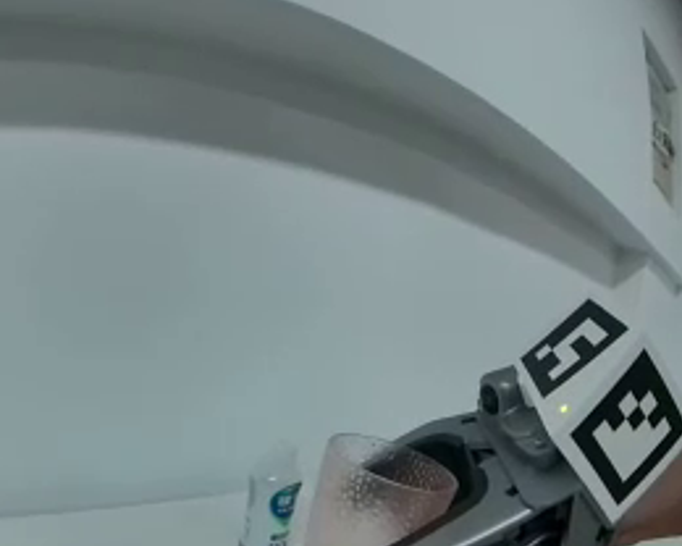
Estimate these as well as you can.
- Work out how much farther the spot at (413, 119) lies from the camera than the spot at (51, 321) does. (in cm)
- About 39.5 centimeters
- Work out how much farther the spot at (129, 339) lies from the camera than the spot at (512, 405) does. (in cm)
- About 29.4 centimeters
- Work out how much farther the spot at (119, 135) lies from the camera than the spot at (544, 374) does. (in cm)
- About 30.9 centimeters
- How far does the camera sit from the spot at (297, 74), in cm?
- About 69.4 centimeters
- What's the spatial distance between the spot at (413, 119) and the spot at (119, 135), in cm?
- About 55.3 centimeters
